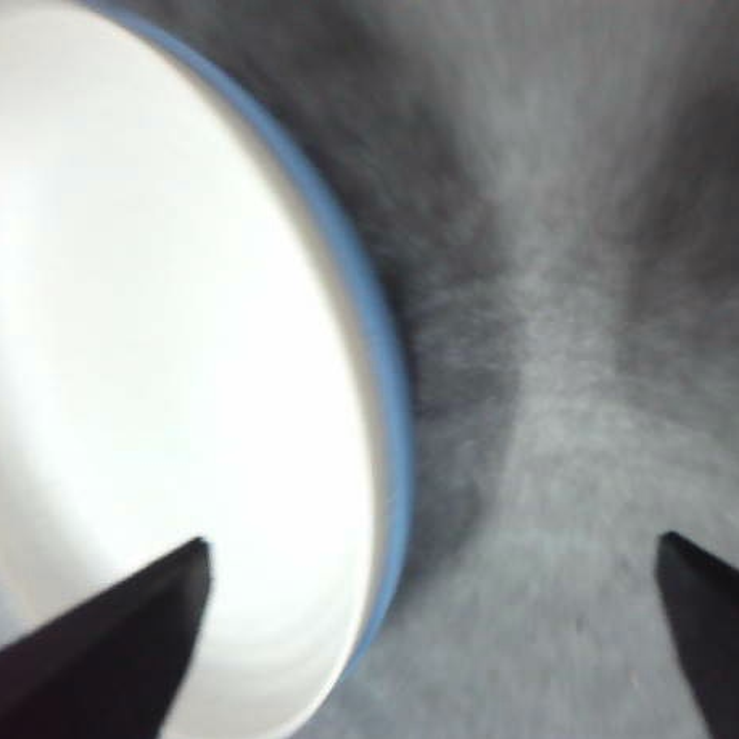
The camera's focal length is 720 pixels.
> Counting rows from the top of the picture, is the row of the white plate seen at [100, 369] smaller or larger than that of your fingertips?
The row number is smaller for the white plate seen at [100, 369].
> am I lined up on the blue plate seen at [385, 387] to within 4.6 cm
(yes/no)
yes
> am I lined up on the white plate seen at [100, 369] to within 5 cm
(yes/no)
no
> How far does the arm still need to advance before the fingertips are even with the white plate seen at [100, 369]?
Looks like 12.1 cm.
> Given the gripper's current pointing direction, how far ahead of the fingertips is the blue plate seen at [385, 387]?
Around 3.7 cm forward.
